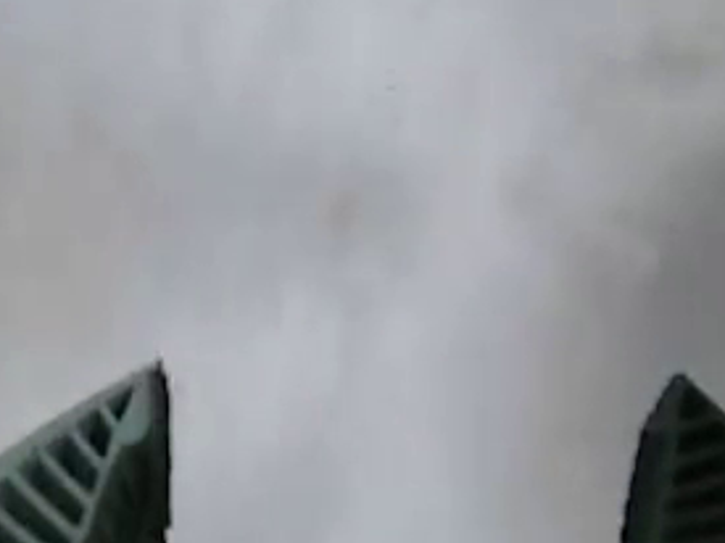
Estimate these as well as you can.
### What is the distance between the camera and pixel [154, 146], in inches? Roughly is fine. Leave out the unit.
6

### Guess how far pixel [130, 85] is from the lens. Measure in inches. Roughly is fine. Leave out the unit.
6

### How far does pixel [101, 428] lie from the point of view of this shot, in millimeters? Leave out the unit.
111

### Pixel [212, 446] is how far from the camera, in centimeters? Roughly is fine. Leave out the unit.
16

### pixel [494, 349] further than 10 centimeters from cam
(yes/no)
yes

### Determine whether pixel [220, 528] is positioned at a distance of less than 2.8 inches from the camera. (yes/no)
no

